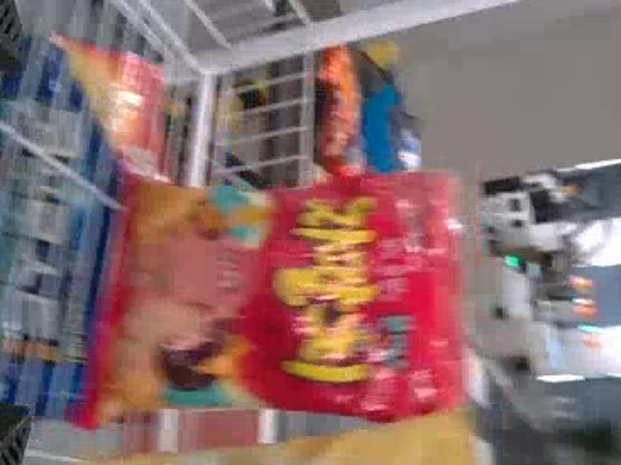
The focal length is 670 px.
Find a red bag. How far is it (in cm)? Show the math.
Position in the image: (320, 293)
Opposite edges: (100, 301), (461, 296)
Apparent size = √((461 − 100)² + (301 − 296)²) = 361 px
Real size ≈ 21.6 cm
Depth = focal length × real size / apparent size = 670 × 21.6 / 361 = 40.1 cm
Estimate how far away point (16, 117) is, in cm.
45.2
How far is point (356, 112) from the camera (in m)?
1.420
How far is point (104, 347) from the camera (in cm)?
38.8
